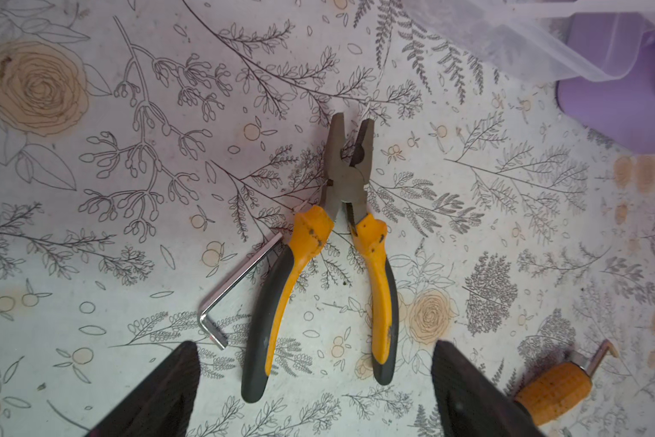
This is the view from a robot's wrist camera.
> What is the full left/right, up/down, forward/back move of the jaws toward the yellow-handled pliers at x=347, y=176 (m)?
Right by 0.019 metres / up by 0.020 metres / forward by 0.091 metres
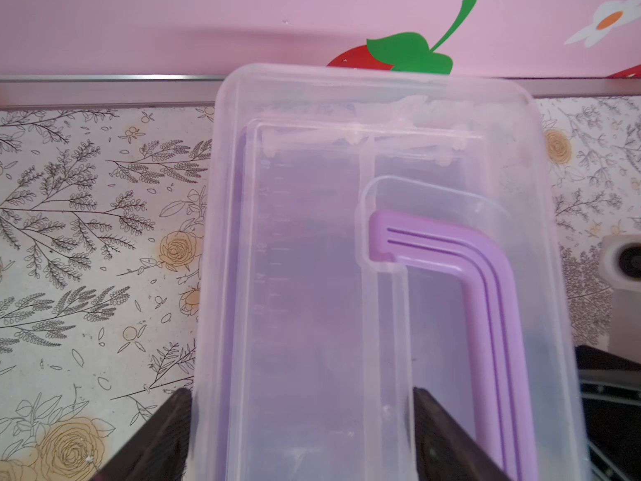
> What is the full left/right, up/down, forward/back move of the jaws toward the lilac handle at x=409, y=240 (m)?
Right by 0.035 metres / up by 0.049 metres / forward by 0.019 metres
